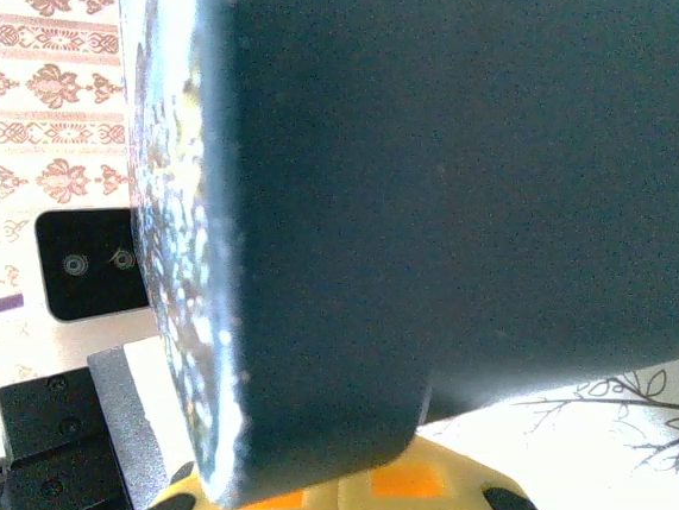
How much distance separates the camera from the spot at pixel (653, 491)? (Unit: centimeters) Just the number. 8.2
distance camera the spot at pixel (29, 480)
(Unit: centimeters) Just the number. 13.4
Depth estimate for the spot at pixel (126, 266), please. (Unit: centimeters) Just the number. 17.9
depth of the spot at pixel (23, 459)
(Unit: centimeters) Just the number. 13.5
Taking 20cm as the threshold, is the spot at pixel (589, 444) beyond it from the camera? no
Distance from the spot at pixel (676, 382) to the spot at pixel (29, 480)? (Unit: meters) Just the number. 0.165
